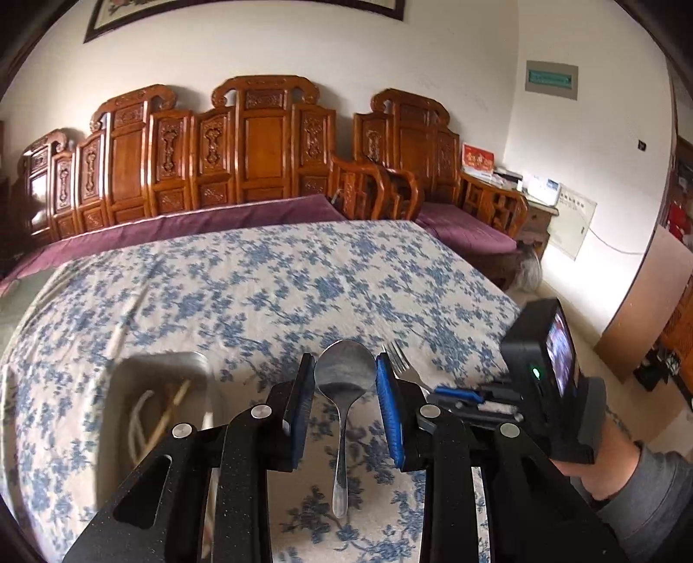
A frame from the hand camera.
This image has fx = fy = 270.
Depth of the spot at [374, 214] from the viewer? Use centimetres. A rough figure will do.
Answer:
83 cm
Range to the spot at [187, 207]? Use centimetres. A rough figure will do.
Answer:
104 cm
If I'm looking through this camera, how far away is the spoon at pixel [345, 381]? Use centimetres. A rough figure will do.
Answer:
13 cm
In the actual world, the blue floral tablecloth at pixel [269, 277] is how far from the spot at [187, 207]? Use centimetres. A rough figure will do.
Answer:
93 cm
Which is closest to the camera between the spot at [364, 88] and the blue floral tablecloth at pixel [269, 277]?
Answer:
the blue floral tablecloth at pixel [269, 277]
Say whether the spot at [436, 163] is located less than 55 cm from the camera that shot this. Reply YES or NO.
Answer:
NO
